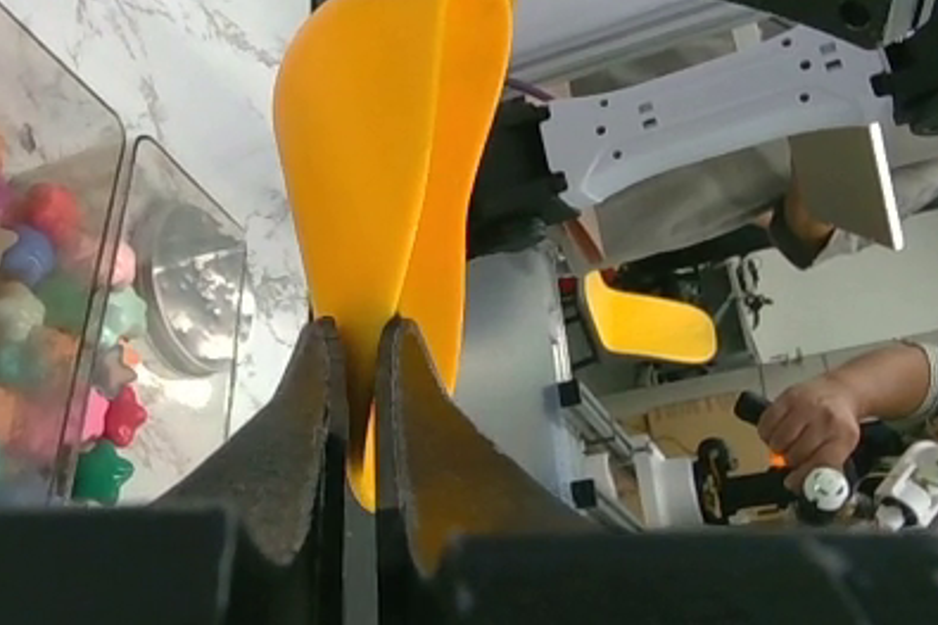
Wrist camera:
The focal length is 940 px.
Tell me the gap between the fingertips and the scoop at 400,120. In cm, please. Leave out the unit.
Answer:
3.8
